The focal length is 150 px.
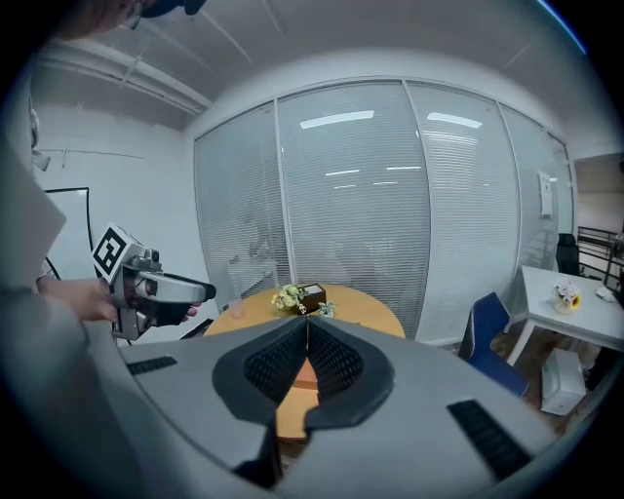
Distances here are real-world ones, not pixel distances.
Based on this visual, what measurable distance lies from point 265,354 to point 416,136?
141.3 centimetres

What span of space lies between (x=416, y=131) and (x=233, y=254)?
194.3 cm

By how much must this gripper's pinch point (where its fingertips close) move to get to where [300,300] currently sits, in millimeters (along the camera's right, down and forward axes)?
(-53, 236, 653)

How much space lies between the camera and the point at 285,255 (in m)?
1.236

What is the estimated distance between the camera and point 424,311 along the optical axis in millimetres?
1035

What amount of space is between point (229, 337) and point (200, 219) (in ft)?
6.131

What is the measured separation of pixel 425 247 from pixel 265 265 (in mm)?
1341

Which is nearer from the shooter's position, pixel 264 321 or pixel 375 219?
pixel 264 321

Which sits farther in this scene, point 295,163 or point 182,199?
point 182,199

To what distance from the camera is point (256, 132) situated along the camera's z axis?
109.6cm

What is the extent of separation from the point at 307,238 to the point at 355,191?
508 millimetres

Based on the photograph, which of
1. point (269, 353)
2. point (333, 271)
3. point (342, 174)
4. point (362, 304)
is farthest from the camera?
point (333, 271)

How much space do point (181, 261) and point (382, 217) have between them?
6.467ft

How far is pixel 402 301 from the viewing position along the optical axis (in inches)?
42.39

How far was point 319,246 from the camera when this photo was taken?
3.789 feet

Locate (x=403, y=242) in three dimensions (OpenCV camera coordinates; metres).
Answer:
(0.679, -0.033, 0.997)

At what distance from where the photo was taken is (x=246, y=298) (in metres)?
0.977

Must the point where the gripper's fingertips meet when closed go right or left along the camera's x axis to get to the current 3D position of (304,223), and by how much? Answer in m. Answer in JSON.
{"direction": "left", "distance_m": 0.050}

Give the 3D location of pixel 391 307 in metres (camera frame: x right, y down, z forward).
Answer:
(0.671, 0.514, 1.106)

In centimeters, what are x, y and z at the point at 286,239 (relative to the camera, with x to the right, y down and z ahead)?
(-20.9, -6.0, 118.5)

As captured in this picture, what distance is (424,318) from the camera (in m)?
1.044

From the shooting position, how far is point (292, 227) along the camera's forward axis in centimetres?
117.5

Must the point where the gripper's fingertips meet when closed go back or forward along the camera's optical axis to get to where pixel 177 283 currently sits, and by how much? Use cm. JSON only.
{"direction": "forward", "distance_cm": 4.5}

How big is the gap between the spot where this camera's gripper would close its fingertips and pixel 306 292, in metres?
0.719

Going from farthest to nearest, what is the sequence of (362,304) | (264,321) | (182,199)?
1. (182,199)
2. (362,304)
3. (264,321)

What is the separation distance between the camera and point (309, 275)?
1216 millimetres

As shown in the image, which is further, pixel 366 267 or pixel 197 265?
pixel 197 265
